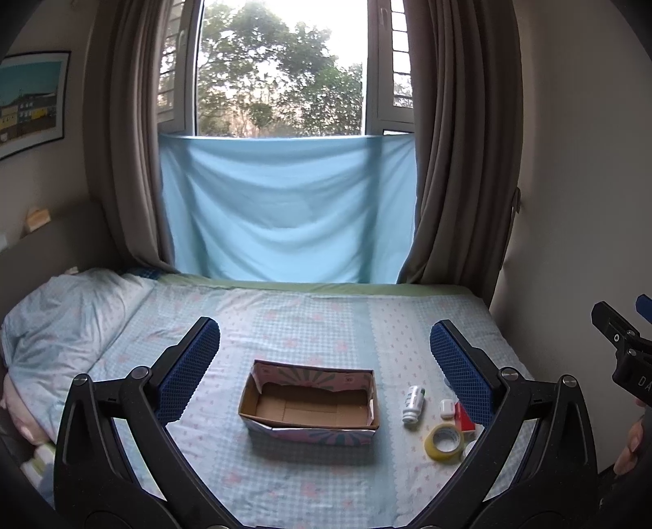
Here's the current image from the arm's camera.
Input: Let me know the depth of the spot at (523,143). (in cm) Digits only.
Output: 77
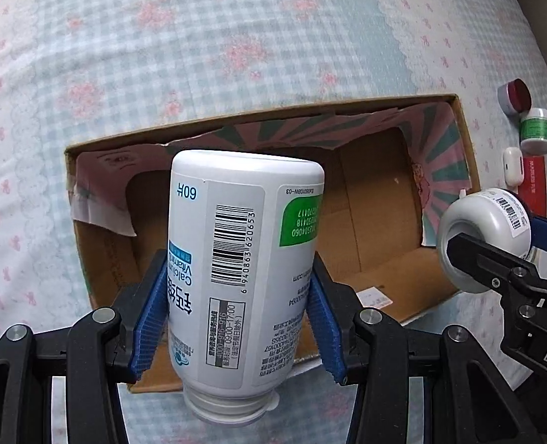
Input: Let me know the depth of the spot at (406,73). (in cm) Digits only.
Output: 32
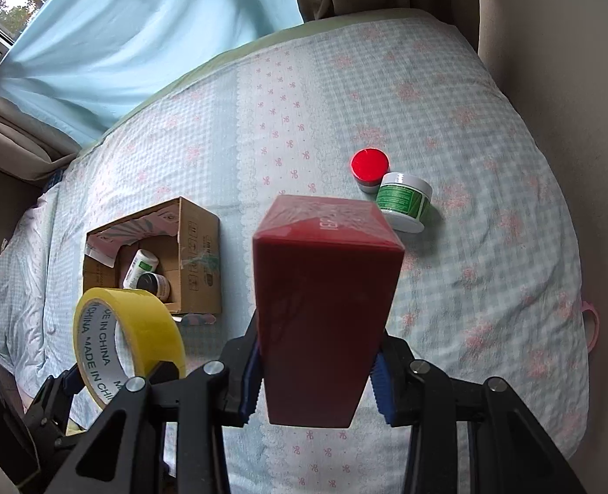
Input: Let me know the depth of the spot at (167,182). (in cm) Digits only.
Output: 52
